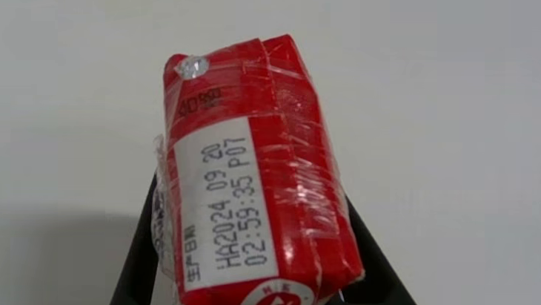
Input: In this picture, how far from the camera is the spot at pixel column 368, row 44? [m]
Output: 0.249
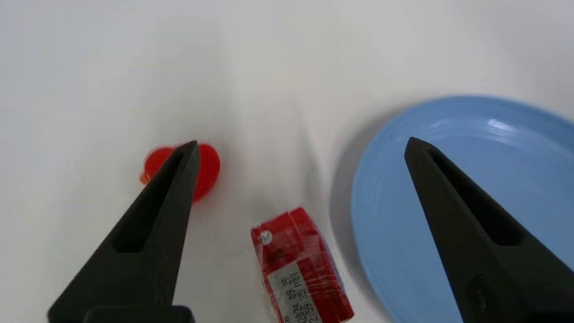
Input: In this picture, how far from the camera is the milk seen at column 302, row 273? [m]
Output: 0.126
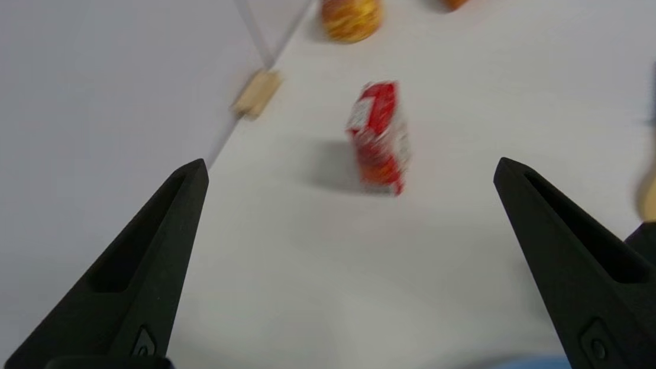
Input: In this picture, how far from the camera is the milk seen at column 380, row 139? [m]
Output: 0.270
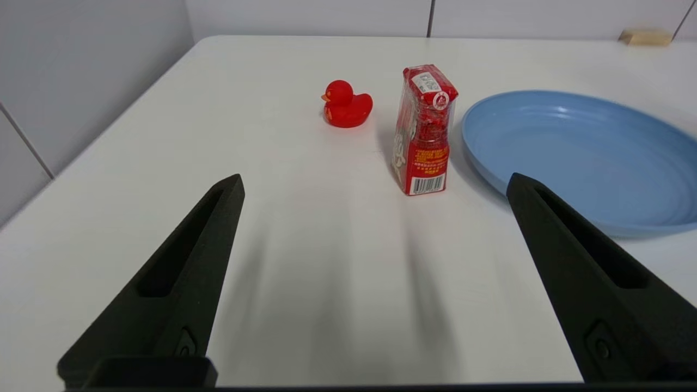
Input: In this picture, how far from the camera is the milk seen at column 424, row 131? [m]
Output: 0.246
